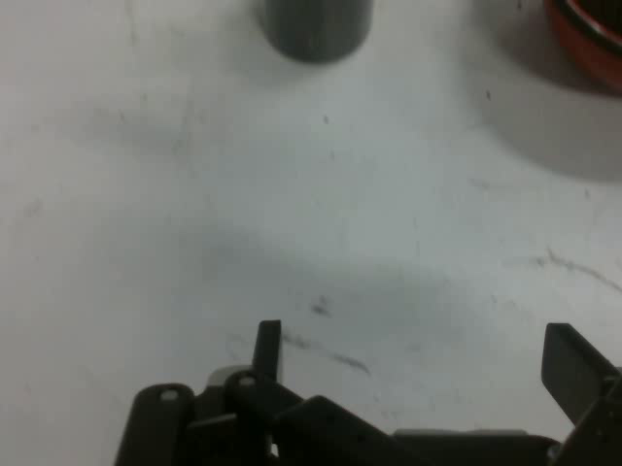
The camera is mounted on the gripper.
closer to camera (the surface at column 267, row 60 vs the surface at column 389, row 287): surface at column 389, row 287
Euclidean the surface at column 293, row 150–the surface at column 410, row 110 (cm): 7
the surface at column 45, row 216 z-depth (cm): 30
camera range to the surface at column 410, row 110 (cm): 33
